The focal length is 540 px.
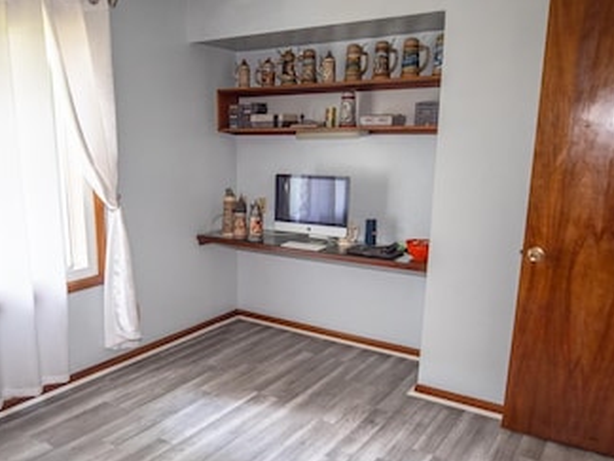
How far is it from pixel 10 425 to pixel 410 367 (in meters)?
2.39

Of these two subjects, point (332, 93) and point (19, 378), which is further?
point (332, 93)

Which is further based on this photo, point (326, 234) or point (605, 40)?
point (326, 234)

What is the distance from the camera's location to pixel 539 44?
8.99 feet

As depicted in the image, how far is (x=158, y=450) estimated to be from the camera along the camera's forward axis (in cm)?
240

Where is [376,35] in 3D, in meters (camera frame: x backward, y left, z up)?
(-3.55, -0.39, 1.17)

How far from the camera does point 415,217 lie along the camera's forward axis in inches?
142

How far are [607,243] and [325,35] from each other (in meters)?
1.96

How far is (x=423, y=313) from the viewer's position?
3.44 metres

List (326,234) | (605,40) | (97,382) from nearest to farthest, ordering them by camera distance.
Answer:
(605,40) < (97,382) < (326,234)

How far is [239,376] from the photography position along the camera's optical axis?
129 inches

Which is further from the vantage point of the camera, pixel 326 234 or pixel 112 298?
pixel 326 234

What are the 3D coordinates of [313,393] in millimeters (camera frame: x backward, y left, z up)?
(-3104, -25, -941)

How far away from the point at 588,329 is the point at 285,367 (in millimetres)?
1666

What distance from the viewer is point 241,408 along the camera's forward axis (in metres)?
2.86

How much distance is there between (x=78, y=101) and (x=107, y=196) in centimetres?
53

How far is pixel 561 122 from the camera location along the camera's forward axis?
2.59 meters

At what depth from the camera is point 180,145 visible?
145 inches

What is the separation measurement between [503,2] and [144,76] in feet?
6.46

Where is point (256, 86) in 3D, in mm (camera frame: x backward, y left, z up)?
(-3889, 376, 990)

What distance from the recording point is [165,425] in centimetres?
263

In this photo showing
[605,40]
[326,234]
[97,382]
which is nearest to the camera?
[605,40]

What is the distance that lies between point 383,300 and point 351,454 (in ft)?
4.82
